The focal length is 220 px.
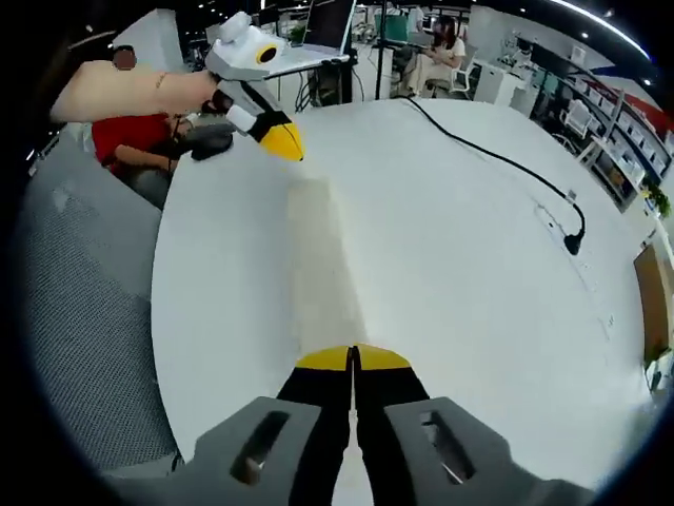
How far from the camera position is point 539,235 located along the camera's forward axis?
0.247m

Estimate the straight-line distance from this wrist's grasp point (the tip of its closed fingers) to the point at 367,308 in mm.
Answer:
73

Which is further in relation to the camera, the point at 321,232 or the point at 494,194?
the point at 494,194

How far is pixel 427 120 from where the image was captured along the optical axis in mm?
426

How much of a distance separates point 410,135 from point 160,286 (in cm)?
47.9

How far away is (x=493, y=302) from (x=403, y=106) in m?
0.493

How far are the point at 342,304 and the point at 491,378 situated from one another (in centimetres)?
16.8

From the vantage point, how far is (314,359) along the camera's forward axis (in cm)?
9.2

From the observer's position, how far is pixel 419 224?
256 mm

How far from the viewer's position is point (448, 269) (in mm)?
222

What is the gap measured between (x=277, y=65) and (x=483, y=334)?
2.183ft

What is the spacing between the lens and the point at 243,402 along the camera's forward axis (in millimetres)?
148

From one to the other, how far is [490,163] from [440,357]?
0.358m

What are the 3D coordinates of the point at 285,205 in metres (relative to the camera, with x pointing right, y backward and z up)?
(-0.081, -0.276, 0.053)

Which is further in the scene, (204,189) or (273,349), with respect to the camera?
(204,189)

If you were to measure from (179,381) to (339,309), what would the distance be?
0.195 meters

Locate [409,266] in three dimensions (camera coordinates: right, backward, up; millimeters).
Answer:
(63, -225, -21)

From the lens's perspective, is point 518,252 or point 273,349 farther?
point 518,252

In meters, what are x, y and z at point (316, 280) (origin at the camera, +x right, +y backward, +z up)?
(-0.032, -0.216, -0.034)

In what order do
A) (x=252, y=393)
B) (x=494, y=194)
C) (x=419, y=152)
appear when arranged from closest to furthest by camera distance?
(x=252, y=393) < (x=494, y=194) < (x=419, y=152)

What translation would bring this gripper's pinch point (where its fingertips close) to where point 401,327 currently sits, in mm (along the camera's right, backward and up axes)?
(37, -62, -18)

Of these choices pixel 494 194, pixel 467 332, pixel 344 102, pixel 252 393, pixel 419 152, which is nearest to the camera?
pixel 252 393

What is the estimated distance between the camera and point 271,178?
0.307 m

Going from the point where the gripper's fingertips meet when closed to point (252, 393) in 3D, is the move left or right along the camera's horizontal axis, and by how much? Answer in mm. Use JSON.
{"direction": "left", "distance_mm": 98}

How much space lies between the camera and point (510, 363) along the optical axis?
0.520ft

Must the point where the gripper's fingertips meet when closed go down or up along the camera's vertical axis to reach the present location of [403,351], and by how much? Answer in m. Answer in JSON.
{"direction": "down", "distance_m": 0.038}

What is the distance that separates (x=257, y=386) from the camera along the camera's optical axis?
0.158 meters
